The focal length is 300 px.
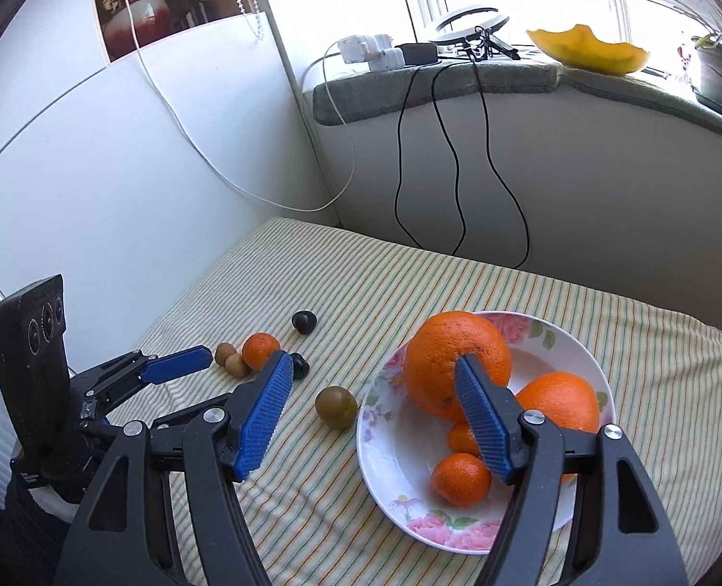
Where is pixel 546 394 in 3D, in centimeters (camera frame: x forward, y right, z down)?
(13.0, 9.9, 5.6)

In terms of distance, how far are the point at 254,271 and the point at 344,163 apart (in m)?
0.270

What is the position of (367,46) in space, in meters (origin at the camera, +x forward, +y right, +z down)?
(0.332, 0.006, -0.371)

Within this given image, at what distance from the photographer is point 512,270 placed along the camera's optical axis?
0.907 ft

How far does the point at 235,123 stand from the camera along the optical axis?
0.404 metres

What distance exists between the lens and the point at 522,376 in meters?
0.193

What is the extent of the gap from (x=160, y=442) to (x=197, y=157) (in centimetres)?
45.0

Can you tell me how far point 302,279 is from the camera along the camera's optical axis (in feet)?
1.181

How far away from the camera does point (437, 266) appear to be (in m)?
0.312

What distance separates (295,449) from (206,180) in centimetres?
40.9

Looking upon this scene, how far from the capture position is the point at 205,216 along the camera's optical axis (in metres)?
0.424

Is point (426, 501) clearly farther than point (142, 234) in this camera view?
No

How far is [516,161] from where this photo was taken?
1.085ft

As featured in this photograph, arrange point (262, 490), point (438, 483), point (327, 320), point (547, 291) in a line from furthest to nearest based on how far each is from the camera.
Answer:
point (327, 320), point (547, 291), point (262, 490), point (438, 483)

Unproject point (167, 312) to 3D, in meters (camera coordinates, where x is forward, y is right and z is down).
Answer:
(0.399, -0.309, 0.034)

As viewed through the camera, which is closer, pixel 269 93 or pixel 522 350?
pixel 522 350

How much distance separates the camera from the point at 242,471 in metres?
0.062

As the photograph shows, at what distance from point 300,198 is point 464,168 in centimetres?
32.8

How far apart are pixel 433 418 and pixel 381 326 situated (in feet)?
0.353

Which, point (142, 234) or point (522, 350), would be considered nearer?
point (522, 350)

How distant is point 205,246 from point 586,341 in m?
0.524

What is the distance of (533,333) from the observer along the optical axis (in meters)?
0.197

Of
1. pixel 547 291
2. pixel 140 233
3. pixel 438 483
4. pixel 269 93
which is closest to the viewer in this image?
pixel 438 483
